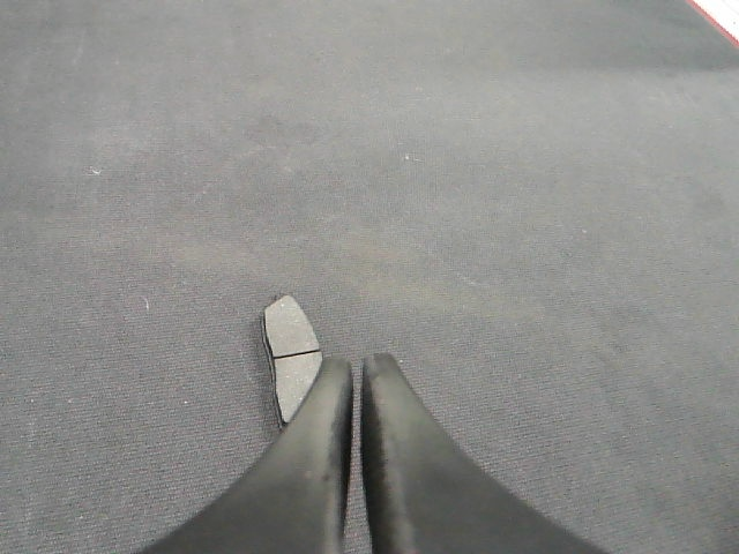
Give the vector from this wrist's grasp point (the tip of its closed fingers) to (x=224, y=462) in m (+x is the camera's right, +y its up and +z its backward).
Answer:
(-0.080, -0.097, -0.225)

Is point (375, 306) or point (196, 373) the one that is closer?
point (196, 373)

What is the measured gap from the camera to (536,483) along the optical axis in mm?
374

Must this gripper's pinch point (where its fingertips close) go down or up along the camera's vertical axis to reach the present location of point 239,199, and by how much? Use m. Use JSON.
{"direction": "up", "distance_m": 0.075}

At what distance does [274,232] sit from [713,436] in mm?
365

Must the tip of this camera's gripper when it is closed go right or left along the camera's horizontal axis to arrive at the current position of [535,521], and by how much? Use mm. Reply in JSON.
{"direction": "right", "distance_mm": 20}

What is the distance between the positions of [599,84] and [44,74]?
2.056 ft

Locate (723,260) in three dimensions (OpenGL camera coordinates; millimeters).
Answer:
(347, -8, -544)

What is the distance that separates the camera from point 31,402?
347 mm

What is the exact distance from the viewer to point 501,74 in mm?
694

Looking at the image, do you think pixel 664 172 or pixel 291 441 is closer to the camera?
pixel 291 441

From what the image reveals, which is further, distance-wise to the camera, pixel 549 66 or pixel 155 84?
pixel 549 66

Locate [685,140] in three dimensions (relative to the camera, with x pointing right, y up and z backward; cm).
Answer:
(38.3, 13.0, -67.0)

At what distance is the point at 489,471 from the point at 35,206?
1.255 ft

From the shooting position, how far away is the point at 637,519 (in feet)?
1.218

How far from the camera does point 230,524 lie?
0.203 feet

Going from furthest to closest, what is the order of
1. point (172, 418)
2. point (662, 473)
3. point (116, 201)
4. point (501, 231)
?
point (501, 231) → point (116, 201) → point (662, 473) → point (172, 418)

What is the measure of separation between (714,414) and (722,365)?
51 millimetres

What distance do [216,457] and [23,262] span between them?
7.88 inches

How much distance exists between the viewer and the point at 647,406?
1.398 feet

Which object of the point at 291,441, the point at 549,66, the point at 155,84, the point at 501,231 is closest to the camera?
the point at 291,441

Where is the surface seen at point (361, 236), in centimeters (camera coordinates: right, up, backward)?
(0.5, 1.3, -48.2)

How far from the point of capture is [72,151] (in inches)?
19.00

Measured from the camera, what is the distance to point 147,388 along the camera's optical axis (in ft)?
1.198

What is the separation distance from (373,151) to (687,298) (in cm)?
31.1

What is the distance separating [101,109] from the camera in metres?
0.523

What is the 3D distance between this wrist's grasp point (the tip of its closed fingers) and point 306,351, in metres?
0.273
